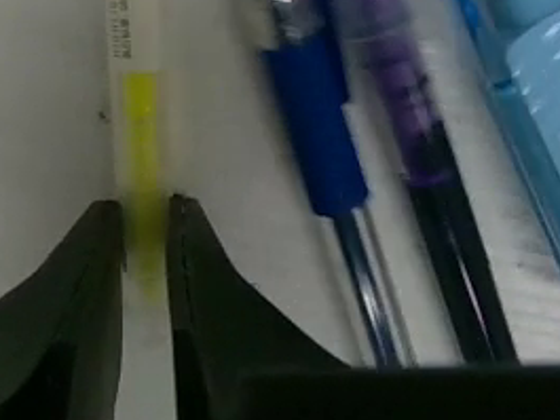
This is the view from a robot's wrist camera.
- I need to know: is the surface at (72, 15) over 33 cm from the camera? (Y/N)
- N
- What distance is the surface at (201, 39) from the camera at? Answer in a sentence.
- The camera depth at the surface at (201, 39) is 13.7 cm.
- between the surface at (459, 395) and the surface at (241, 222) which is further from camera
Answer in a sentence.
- Of the surface at (459, 395) and the surface at (241, 222), the more distant from the viewpoint is the surface at (241, 222).
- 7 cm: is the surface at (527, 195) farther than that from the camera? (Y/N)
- Y
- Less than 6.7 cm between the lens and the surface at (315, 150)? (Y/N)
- N
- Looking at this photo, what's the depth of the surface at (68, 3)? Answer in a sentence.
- The surface at (68, 3) has a depth from the camera of 13.6 cm.
